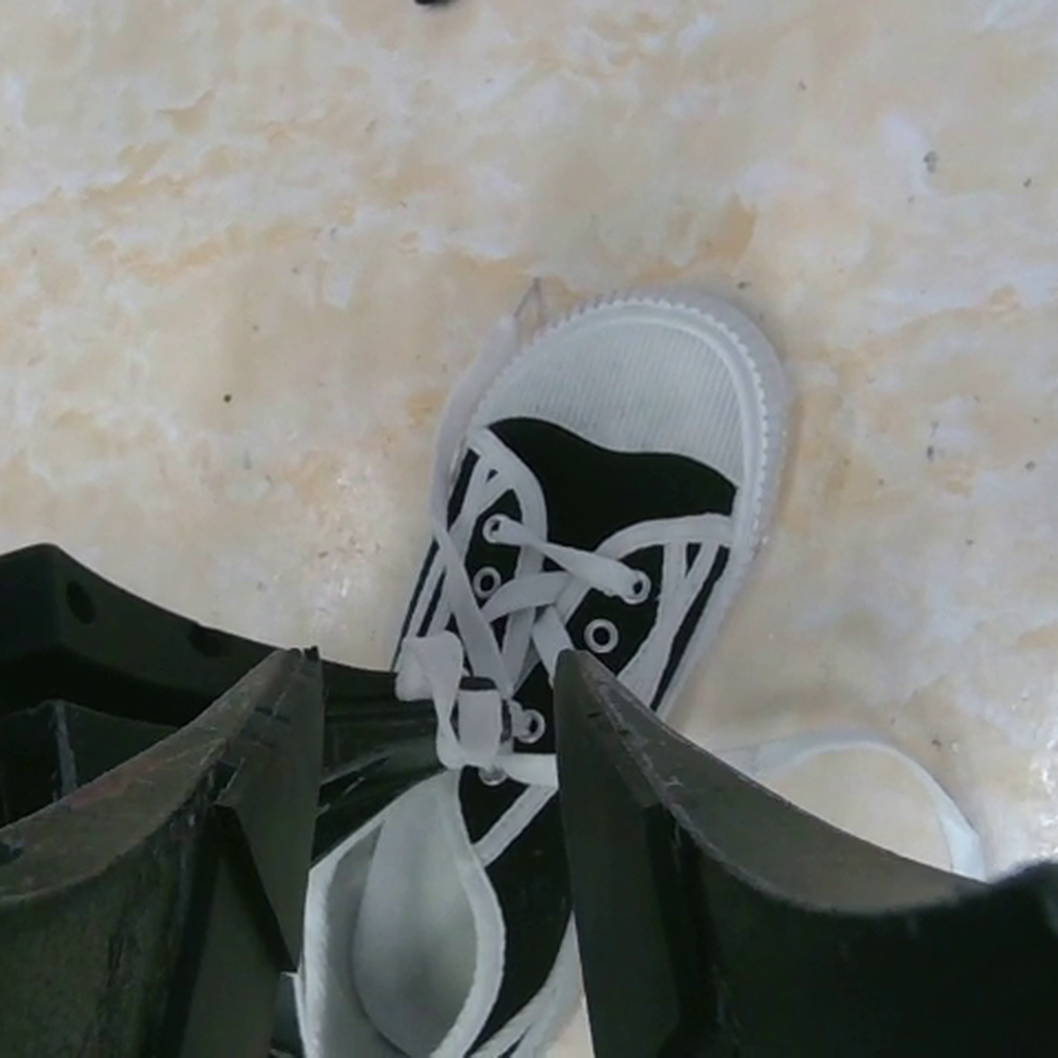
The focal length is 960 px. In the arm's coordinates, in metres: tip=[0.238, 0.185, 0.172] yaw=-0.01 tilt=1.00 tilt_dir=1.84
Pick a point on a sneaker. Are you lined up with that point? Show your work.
Sneaker: at (616, 419)
Where the gripper would land if lowered vertically: (641, 640)
Gap right in the image: about 0.002 m
Gap up in the image: about 0.061 m
Image right, in the arm's axes = (cos(yaw), sin(yaw)) = (cos(-0.01), sin(-0.01)) = (1.000, -0.010)
Image up, in the arm's axes = (-sin(yaw), cos(yaw)) = (0.010, 1.000)
Move = gap right * image right + gap up * image up = 0.002 * (1.000, -0.010) + 0.061 * (0.010, 1.000) = (0.003, 0.061) m
New position = tip + move = (0.238, 0.185) + (0.003, 0.061) = (0.241, 0.246) m
Length of the move = sqrt(0.003^2 + 0.061^2) = 0.061 m
Lined up (within 0.02 m)? 0.061 >= 0.02, so no
